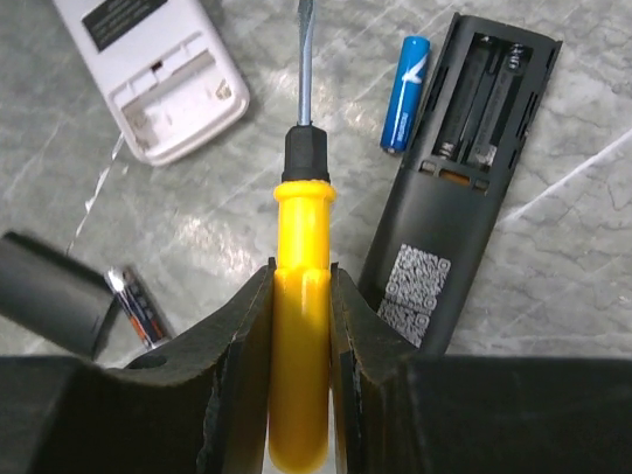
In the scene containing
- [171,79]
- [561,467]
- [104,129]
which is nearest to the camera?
[561,467]

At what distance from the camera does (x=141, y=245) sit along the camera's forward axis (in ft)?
0.678

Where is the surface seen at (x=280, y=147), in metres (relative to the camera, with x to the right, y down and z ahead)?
(-0.015, -0.037, 0.191)

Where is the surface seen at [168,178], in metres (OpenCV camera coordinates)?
(-0.065, -0.026, 0.202)

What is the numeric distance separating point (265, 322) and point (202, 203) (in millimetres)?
93

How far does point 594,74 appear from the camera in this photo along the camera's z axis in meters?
0.165

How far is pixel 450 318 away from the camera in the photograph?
168 millimetres

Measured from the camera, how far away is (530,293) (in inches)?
6.89

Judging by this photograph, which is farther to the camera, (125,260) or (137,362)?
(125,260)

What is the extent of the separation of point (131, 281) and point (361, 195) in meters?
0.108

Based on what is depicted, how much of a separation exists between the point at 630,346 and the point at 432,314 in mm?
75

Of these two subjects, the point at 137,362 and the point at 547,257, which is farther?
the point at 547,257

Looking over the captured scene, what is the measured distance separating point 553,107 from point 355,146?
76mm

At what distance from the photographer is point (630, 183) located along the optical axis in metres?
0.166

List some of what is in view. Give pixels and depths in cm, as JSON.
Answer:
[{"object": "yellow-handled screwdriver", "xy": [301, 294], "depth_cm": 12.5}, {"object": "black remote", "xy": [463, 176], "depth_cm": 16.7}, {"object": "dark silver-ended battery", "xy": [138, 311], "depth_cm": 19.9}]

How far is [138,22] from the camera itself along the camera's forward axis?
18.1 cm

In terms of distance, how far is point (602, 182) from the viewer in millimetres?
167

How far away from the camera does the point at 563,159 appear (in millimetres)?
170
